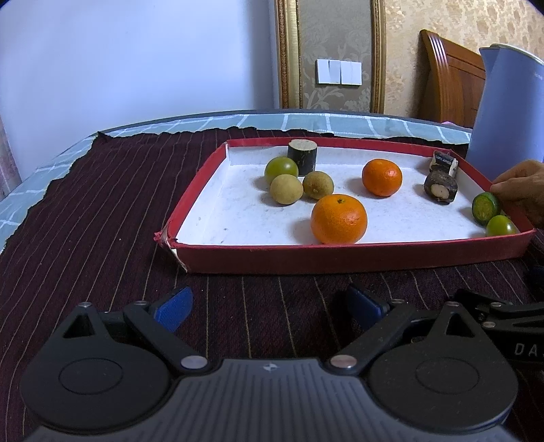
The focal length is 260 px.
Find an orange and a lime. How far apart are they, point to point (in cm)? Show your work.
Orange: at (339, 220), depth ≈ 17.3 cm
Lime: at (278, 166), depth ≈ 24.7 cm
Difference across the image ≈ 6.7 cm
Depth difference = 24.7 - 17.3 = 7.4 cm
Straight-line distance = √(difference across the image² + depth difference²) = √(6.7² + 7.4²) = 10.0 cm
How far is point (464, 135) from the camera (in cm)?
45.0
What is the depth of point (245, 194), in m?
0.258
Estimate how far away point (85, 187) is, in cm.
31.4
